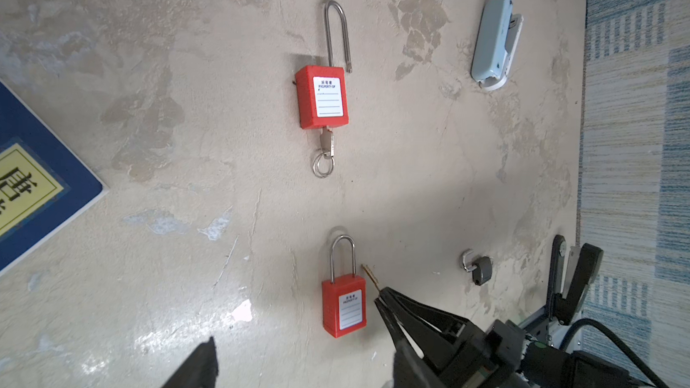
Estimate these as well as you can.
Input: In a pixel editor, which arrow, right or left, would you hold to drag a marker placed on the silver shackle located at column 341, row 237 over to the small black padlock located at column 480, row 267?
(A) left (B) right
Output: (B) right
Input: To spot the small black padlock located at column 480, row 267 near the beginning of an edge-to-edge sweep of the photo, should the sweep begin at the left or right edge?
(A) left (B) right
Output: (B) right
